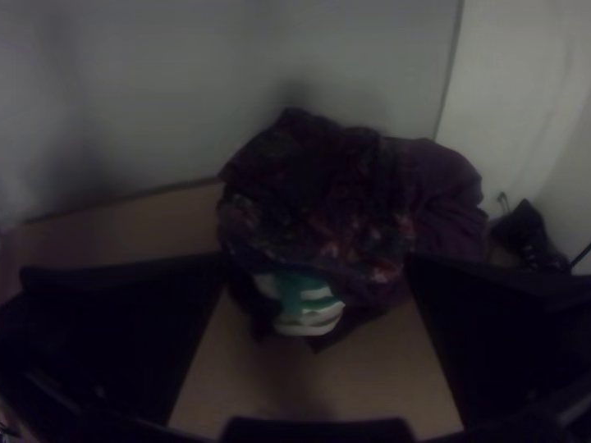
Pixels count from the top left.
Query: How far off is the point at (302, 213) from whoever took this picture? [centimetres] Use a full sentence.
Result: Relative to the camera, the point at (302, 213) sits at a depth of 25.9 cm.
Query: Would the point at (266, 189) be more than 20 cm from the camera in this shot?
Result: Yes
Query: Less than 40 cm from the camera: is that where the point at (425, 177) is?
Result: Yes
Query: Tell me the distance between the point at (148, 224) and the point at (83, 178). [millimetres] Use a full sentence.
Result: Going straight from the point at (148, 224) to the point at (83, 178) covers 369 mm.
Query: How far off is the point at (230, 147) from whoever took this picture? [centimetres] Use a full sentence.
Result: The point at (230, 147) is at a depth of 70.6 cm.
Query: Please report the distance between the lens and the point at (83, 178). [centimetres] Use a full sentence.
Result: The depth of the point at (83, 178) is 68.1 cm.
